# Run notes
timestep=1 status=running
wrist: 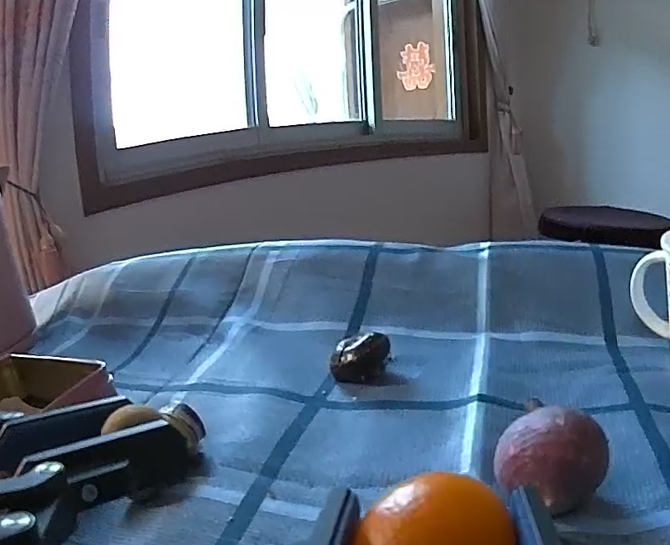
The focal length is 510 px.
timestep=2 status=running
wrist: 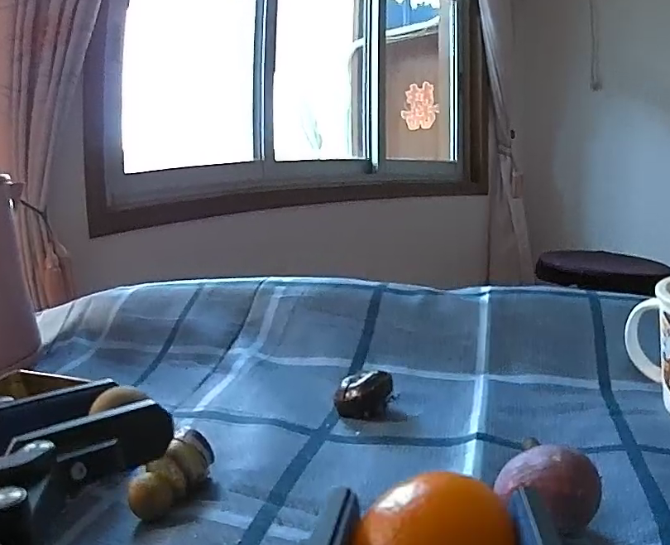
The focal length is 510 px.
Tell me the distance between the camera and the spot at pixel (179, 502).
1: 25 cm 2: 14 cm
1
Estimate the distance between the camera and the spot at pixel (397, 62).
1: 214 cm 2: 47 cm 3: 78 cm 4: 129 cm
1
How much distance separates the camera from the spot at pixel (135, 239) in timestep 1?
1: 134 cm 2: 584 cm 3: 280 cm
1
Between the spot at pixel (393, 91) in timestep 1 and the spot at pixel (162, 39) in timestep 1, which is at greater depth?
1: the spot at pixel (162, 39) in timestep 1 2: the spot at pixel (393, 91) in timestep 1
2
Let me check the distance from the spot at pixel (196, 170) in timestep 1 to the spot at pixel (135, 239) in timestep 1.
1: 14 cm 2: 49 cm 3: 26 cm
3
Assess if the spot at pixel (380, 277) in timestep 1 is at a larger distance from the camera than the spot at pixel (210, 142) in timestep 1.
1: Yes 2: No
2
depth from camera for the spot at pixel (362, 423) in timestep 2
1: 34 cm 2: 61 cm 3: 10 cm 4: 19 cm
1
